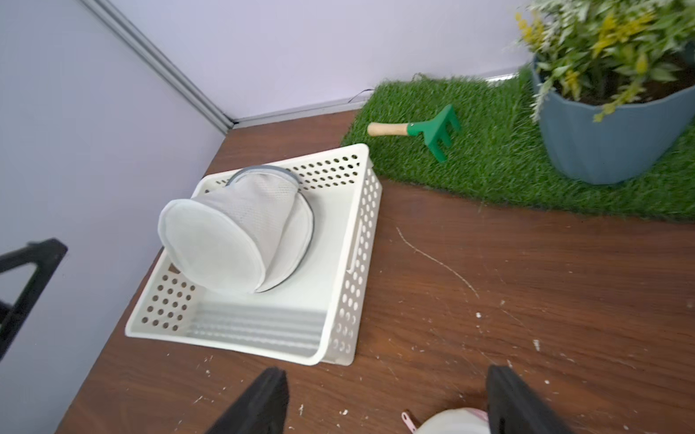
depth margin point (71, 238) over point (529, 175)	10.5 in
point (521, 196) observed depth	13.2 in
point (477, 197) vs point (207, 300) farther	point (207, 300)
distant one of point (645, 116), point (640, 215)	point (640, 215)
